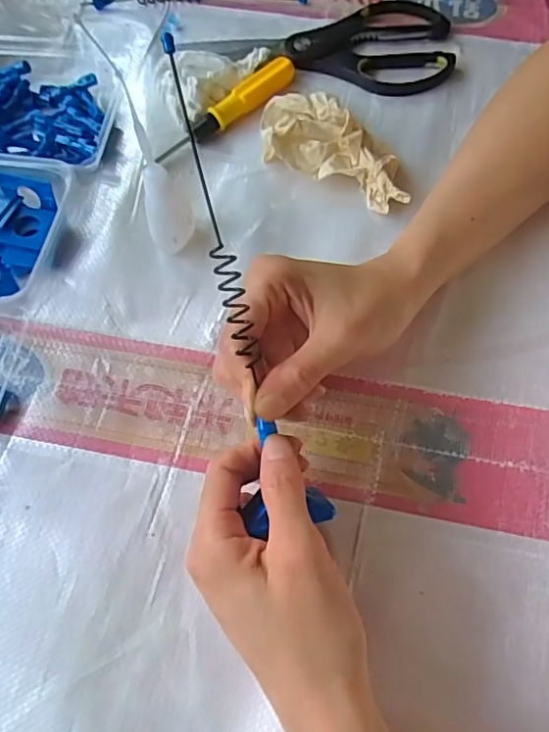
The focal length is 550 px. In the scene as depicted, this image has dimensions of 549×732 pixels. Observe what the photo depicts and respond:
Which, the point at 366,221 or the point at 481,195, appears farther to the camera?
the point at 366,221

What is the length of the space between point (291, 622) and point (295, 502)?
0.048 metres

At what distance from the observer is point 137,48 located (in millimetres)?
479

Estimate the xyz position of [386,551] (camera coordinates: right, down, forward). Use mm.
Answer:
(61, 101, 297)

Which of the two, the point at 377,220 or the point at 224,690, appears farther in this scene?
the point at 377,220

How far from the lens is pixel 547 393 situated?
0.321 m

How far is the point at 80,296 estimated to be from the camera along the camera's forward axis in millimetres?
381

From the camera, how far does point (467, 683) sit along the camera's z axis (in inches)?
10.55

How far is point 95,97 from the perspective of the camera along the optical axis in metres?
0.458

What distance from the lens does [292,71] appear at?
0.440 m

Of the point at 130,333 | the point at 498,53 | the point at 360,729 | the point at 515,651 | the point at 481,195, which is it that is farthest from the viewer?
the point at 498,53

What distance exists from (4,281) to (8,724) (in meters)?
0.259

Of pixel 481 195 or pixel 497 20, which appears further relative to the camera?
pixel 497 20

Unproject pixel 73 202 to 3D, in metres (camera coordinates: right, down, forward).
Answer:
(-0.146, -0.119, 0.415)

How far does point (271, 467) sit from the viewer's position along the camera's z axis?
0.252 metres

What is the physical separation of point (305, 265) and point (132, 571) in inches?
7.47

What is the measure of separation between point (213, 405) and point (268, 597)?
137 millimetres

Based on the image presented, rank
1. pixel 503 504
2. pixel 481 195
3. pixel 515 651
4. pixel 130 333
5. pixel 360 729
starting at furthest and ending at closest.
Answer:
pixel 130 333
pixel 481 195
pixel 503 504
pixel 515 651
pixel 360 729

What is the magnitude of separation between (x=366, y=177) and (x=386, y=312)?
0.448 feet

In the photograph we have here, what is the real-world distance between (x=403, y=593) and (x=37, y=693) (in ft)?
0.626

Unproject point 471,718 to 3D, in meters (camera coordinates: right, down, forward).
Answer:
(0.095, 0.171, 0.260)

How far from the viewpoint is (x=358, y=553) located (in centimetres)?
29.6

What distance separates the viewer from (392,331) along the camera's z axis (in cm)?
29.7
